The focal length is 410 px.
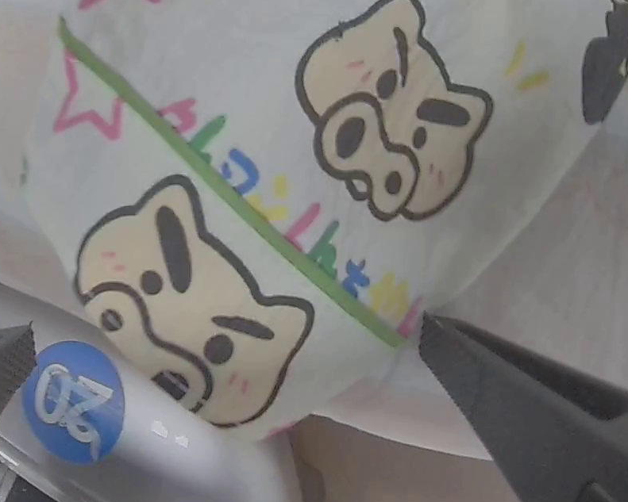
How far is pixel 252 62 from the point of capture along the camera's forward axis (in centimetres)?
7.8

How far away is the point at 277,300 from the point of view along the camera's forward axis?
8.3 cm

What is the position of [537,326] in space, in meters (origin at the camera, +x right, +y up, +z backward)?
(0.053, -0.020, -0.098)

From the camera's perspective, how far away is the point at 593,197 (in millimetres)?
94

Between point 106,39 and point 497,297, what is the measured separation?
108 millimetres

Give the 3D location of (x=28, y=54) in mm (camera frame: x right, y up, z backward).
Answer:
(-98, 63, -107)

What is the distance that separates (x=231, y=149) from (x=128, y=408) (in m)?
0.252

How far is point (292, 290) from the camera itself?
0.084 metres

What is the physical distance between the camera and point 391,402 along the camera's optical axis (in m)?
0.109

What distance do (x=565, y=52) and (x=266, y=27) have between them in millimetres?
74

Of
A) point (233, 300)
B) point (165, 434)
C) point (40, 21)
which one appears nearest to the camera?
point (233, 300)

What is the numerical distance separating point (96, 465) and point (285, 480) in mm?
141

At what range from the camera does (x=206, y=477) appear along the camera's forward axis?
29.0cm

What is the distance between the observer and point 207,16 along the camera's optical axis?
0.252 ft

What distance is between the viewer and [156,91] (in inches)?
2.98

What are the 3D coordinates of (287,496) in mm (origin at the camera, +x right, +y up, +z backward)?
(-13, -193, -317)

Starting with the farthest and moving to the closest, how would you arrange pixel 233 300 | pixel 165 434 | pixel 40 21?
pixel 165 434
pixel 40 21
pixel 233 300

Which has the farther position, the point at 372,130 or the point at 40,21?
the point at 40,21

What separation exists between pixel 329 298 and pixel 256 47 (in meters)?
0.054

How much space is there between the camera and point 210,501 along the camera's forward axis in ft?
0.955

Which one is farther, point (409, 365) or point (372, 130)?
point (409, 365)

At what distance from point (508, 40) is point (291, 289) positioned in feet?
0.250
